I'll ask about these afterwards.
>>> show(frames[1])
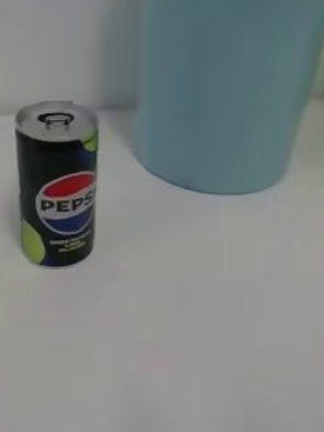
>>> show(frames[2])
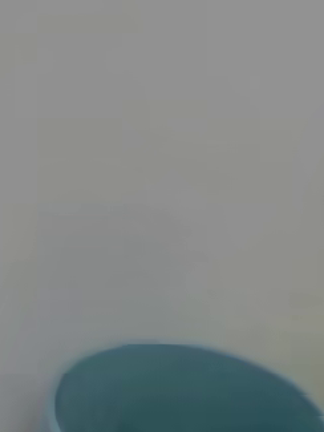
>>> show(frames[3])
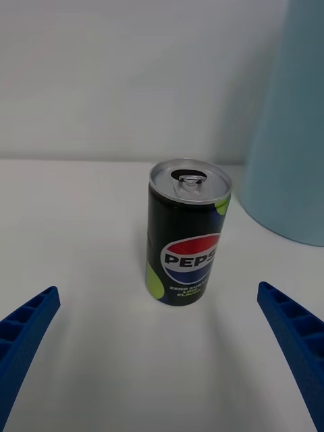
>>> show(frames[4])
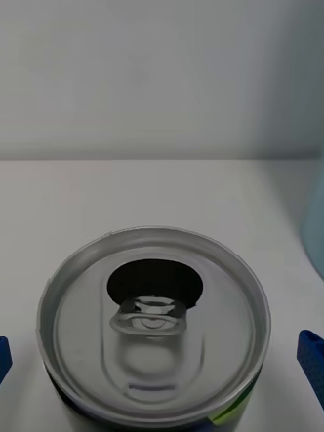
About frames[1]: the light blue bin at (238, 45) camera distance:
15.5 inches
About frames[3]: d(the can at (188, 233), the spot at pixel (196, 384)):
3.7 inches
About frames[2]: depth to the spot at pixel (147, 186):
14.1 inches
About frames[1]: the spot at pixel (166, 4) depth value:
15.8 inches
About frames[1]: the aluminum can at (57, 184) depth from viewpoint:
13.2 inches
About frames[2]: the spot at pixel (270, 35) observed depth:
14.4 inches
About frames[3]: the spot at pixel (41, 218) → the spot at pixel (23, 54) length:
7.8 inches
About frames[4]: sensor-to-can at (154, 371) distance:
3.0 inches
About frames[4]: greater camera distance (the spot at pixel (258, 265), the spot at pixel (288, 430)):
the spot at pixel (258, 265)
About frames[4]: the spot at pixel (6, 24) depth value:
10.2 inches
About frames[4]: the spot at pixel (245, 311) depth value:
3.5 inches
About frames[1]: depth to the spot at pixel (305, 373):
12.4 inches
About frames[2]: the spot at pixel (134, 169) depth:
13.8 inches
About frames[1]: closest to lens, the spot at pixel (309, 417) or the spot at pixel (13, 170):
the spot at pixel (309, 417)
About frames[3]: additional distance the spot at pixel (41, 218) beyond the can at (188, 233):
5.1 inches
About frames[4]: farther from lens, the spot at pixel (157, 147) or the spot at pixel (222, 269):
the spot at pixel (157, 147)
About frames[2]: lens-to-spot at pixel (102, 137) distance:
13.3 inches
